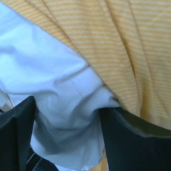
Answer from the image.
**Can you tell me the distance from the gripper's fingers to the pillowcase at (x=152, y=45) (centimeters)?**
8.1 cm

